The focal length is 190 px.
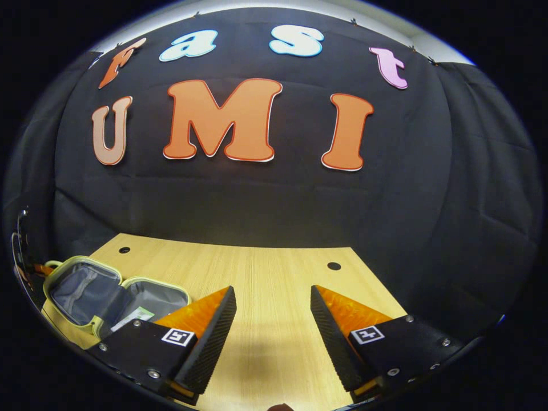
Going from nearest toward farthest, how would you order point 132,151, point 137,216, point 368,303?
point 368,303 → point 132,151 → point 137,216

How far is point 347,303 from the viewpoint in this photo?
10.6 cm

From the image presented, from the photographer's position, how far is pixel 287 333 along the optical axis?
12.67 inches

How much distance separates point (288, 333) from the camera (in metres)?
0.323

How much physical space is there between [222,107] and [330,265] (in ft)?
2.221

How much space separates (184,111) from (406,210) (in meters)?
0.914

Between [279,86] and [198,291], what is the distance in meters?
0.693

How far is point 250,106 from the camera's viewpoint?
1.452 feet

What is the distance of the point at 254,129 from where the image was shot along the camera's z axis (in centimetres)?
47.4

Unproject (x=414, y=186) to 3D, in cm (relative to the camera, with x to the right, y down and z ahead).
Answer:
(57.0, -9.1, 58.1)

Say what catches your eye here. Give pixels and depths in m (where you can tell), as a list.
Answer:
- table [268, 268]: 0.564 m
- open suitcase [91, 288]

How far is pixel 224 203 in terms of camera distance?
579mm

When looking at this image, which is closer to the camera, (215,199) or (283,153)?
(283,153)

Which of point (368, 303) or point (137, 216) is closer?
point (368, 303)

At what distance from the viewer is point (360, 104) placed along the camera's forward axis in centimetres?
44.7

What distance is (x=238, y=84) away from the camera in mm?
410

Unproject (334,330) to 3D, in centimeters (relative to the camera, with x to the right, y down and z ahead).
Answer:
(3.5, 8.1, 7.7)

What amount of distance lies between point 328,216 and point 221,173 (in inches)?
15.55
